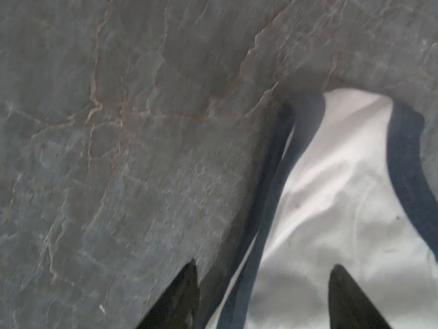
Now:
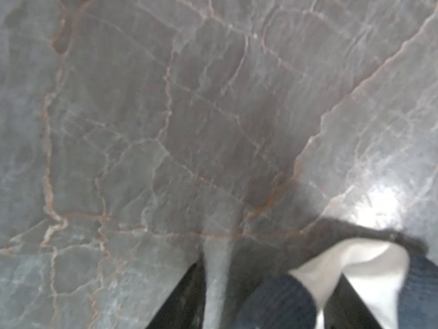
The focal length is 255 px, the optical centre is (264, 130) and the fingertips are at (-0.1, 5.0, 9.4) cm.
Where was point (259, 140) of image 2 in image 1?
[218, 51]
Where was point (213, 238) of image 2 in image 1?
[190, 119]
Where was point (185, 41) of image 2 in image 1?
out of view
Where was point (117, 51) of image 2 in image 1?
out of view
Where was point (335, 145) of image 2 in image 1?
[264, 55]
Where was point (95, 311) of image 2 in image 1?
[113, 172]
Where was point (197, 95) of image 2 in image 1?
[182, 24]
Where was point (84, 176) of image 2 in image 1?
[115, 75]
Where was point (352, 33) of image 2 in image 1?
out of view
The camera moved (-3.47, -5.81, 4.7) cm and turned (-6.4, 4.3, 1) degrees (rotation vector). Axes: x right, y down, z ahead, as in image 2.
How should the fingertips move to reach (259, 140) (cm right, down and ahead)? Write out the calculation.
In image 1: (218, 51)
Lens distortion: small
With the camera's turn undone = (218, 51) rotated by (6.4, -4.3, -1) degrees = (194, 18)
Parallax in y = 18 − 140 = -122 px
Pixels from centre = 18 − 130 = -112 px
Depth = (focal length × move down − pixels from centre × move ahead) / parallax = (255 × (-5.81) − (-112) × 4.7) / (-122) = (-1481.55 − (-526.4)) / (-122) = -955.15 / (-122) = 7.8 cm
Right of the camera = (x − centre x) × depth / focal length = (259 − 264) × 7.8 / 255 = -0.2 cm
Down from the camera = (y − centre y) × depth / focal length = (140 − 130) × 7.8 / 255 = 0.3 cm
Offset = (right, down, depth) − fingertips = (-0.2, 0.3, 7.8) − (-0.1, 5.0, 9.4) = (-0.1, -4.7, -1.6) cm
Between the fingers? no
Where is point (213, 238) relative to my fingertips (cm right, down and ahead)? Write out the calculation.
In image 1: (190, 119)
Lens distortion: small
With the camera's turn undone = (190, 119) rotated by (6.4, -4.3, -1) degrees = (167, 91)
Parallax in y = 91 − 238 = -147 px
Pixels from centre = 91 − 130 = -39 px
Depth = (focal length × move down − pixels from centre × move ahead) / parallax = (255 × (-5.81) − (-39) × 4.7) / (-147) = (-1481.55 − (-183.3)) / (-147) = -1298.25 / (-147) = 8.8 cm
Right of the camera ≈ -1.8 cm
Down from the camera ≈ 3.5 cm
Offset = (right, down, depth) − fingertips = (-1.8, 3.5, 8.8) − (-0.1, 5.0, 9.4) = (-1.7, -1.5, -0.6) cm
Between the fingers? maybe
